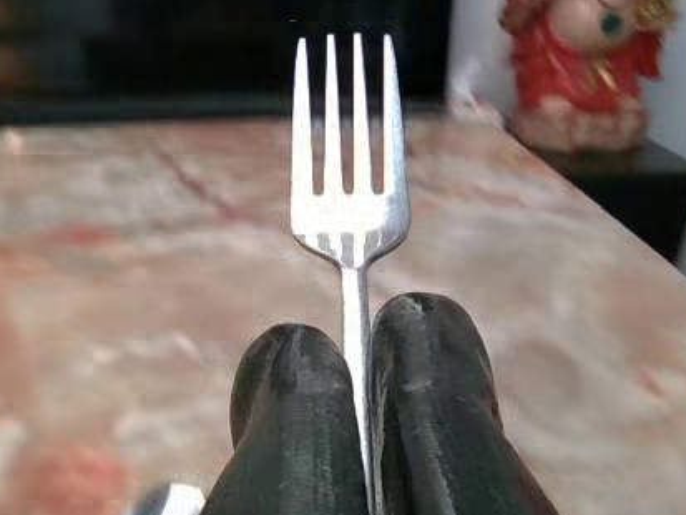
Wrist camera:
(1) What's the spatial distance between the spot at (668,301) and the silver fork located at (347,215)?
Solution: 34.2 centimeters.
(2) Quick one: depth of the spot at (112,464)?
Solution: 27.0 centimeters.
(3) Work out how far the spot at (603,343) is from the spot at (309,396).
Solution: 31.9 centimeters.
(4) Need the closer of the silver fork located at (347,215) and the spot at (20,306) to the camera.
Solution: The silver fork located at (347,215).
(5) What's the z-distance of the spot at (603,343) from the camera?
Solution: 36.3 centimeters.
